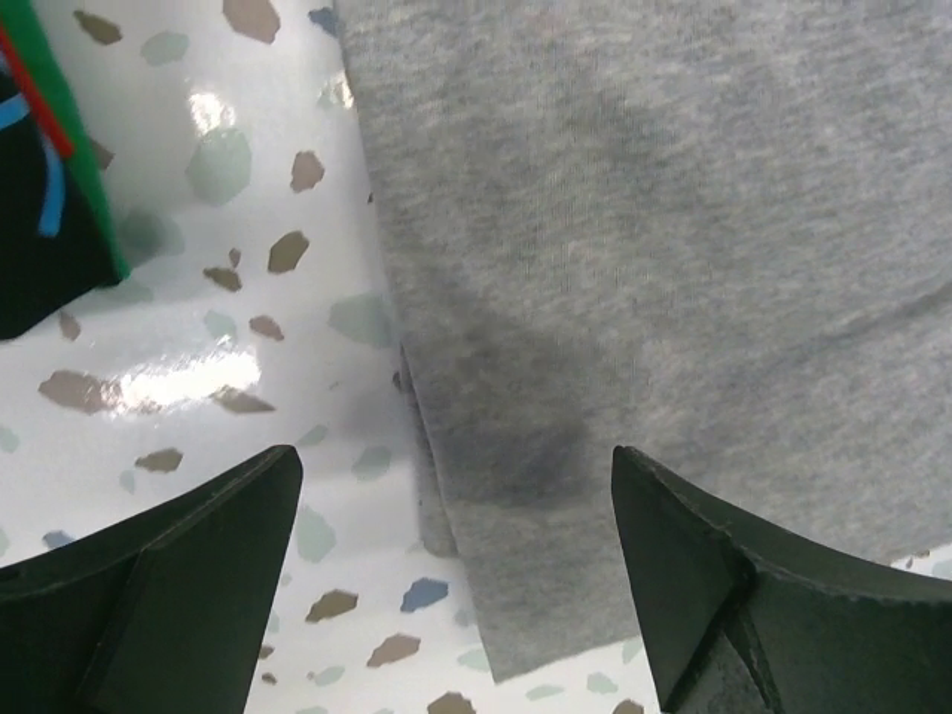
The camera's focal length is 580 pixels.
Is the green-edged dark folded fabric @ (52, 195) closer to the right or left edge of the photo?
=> left
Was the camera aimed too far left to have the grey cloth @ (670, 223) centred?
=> yes
